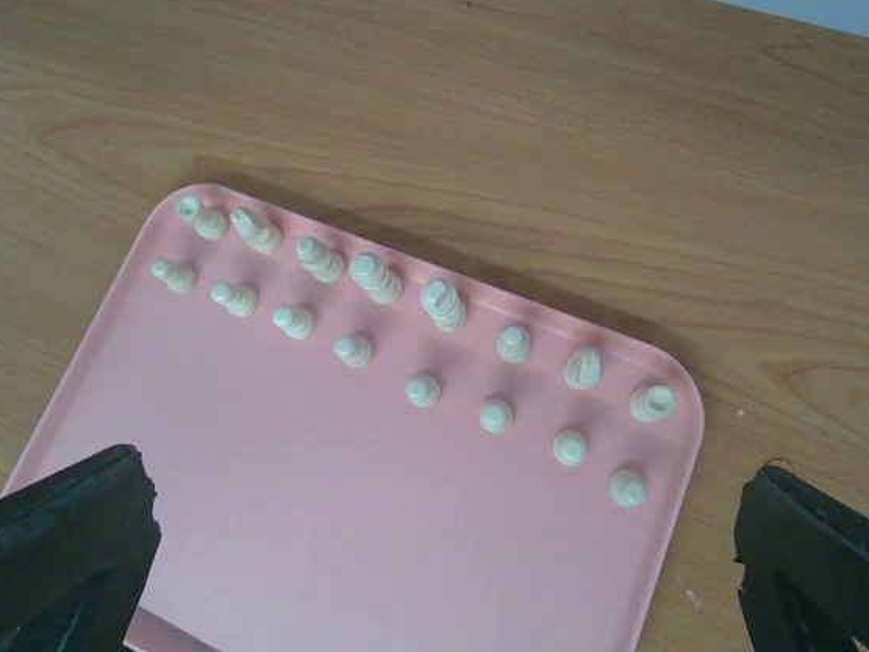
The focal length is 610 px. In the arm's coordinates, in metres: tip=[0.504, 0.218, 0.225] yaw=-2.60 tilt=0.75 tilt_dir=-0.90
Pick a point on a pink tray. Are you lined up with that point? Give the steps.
Pink tray: pixel (336, 518)
Spot straight below the gripper: (503, 470)
Offset right in the image ≈ -0.082 m
Offset up in the image ≈ -0.023 m
Image right, in the arm's axes = (cos(yaw), sin(yaw)) = (cos(-2.60), sin(-2.60)) = (-0.857, -0.516)
Image up, in the arm's axes = (-sin(yaw), cos(yaw)) = (0.516, -0.857)
Move = offset right · image right + offset up · image up = -0.082 · (-0.857, -0.516) + (-0.023) · (0.516, -0.857) = (0.058, 0.062) m
Goal = tip + move = (0.504, 0.218) + (0.058, 0.062) = (0.562, 0.280) m
Length of the move = √(0.058² + 0.062²) = 0.085 m
Lined up (within 0.02 m)? 0.085 ≥ 0.02, so no
